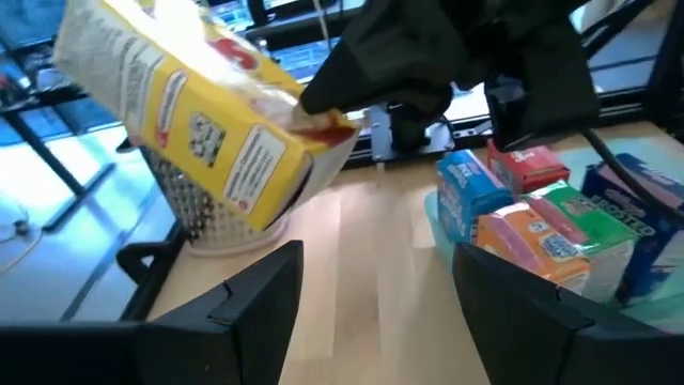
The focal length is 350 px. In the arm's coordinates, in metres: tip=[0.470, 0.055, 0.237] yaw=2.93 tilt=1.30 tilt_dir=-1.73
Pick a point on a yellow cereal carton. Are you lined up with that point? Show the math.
Yellow cereal carton: pixel (200, 95)
Where the gripper would land if lowered straight down: below the picture
Error right in the picture: about -0.051 m
Error up in the picture: about 0.039 m
Picture right, in the arm's axes = (cos(yaw), sin(yaw)) = (cos(2.93), sin(2.93)) = (-0.978, 0.210)
Picture up, in the arm's axes = (-sin(yaw), cos(yaw)) = (-0.210, -0.978)
Move = error right * picture right + error up * picture up = -0.051 * (-0.978, 0.210) + 0.039 * (-0.210, -0.978) = (0.042, -0.049) m
Target = tip + move = (0.470, 0.055) + (0.042, -0.049) = (0.512, 0.006) m
Distance to move = sqrt(0.042^2 + (-0.049)^2) = 0.065 m
Lined up (within 0.02 m)? 0.065 >= 0.02, so no
